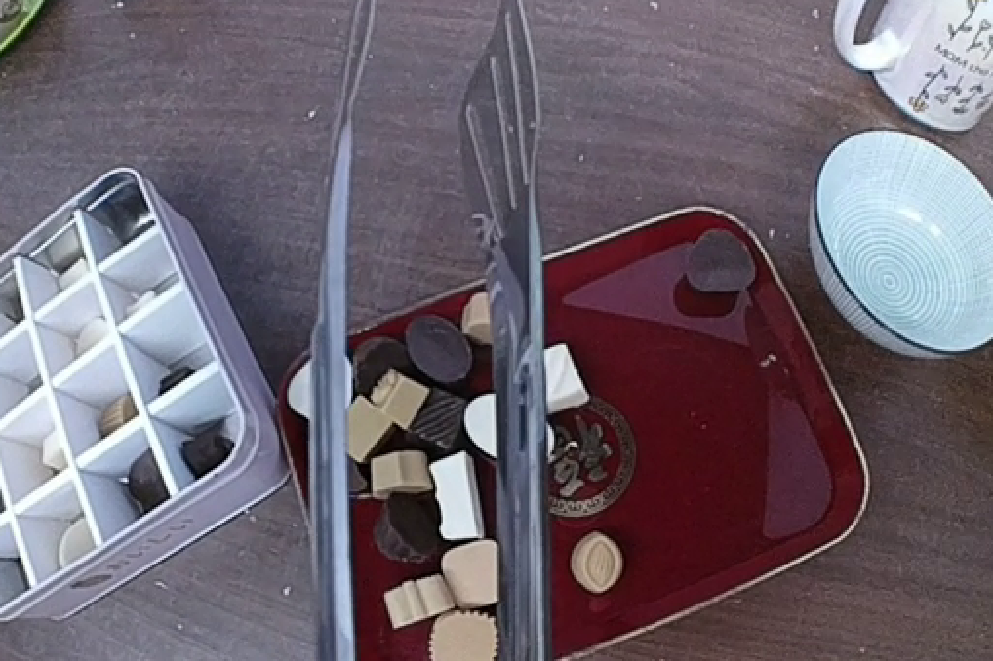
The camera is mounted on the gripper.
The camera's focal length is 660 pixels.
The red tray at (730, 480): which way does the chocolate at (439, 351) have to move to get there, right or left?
Right.
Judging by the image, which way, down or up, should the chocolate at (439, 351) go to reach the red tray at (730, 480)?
Down.
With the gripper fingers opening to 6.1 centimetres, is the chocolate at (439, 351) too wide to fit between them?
No.
